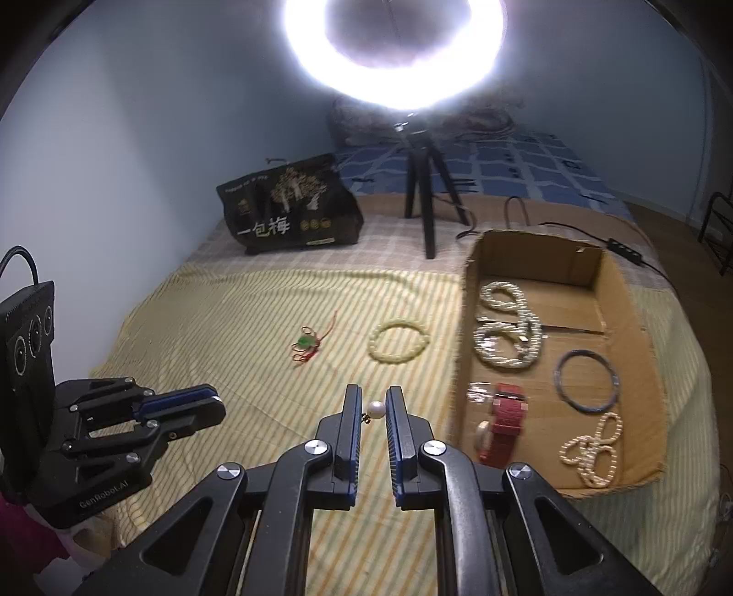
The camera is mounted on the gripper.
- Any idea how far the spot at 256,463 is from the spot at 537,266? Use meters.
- Estimated: 0.370 meters.
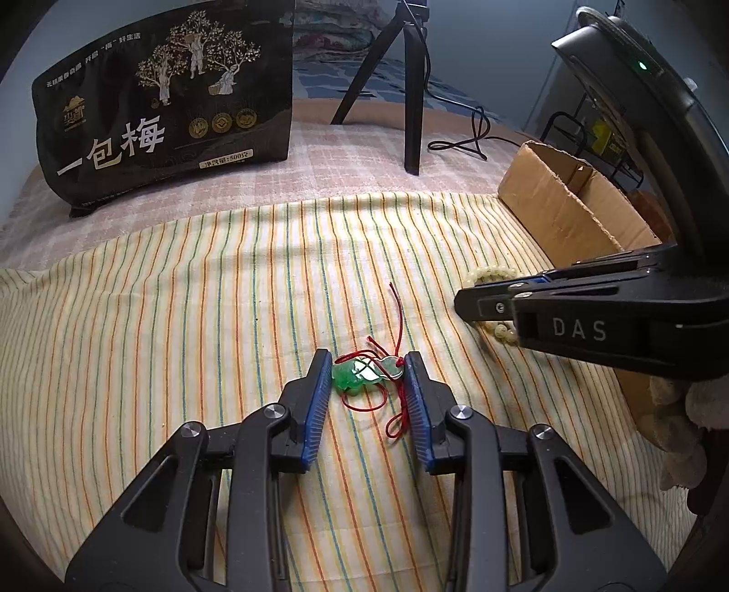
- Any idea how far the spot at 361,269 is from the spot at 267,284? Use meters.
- Estimated: 0.053 meters.
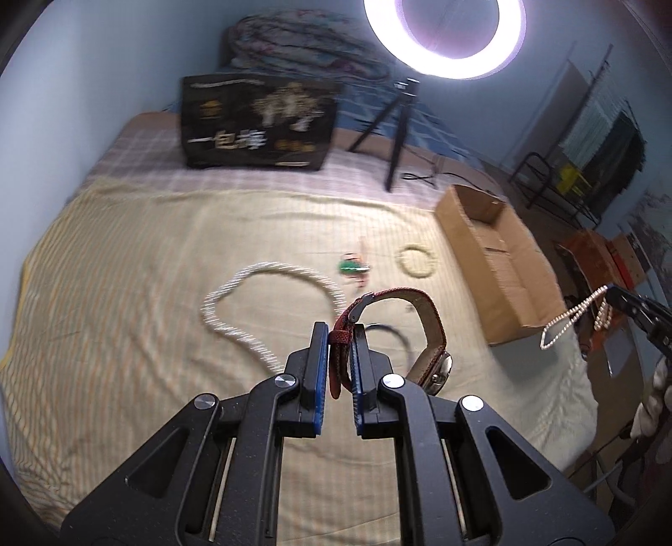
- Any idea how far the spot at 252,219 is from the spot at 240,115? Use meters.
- Estimated: 0.159 meters.
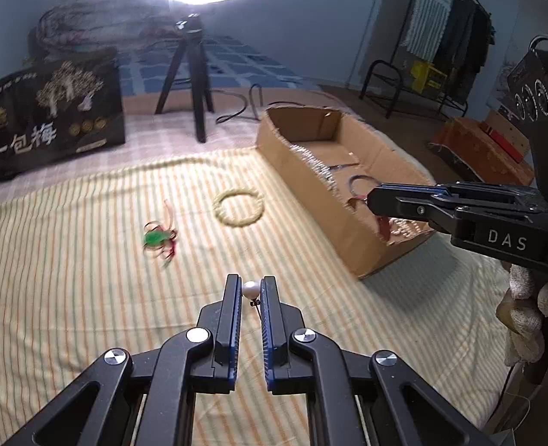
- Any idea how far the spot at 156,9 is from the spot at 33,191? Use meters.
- Estimated: 0.939 meters.
